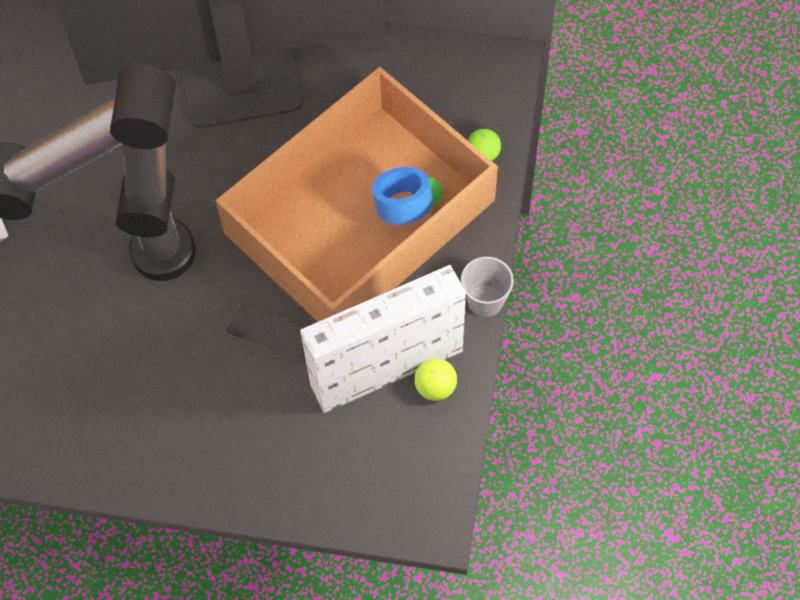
In this image, the depth of point (126, 433) is roughly 2.51m.
Along the depth axis, point (402, 120) lies beyond the box located at (384, 338) by 0.38m.
The cup located at (486, 285) lies at roughly 2.62m from the camera.
The camera sees point (168, 115) at a depth of 2.21m.
In this image, the depth of point (168, 231) is roughly 2.55m.
From where the picture was taken, point (311, 293) is about 2.51m away.
Between point (168, 115) and the box located at (384, 338), the distance is 0.50m.
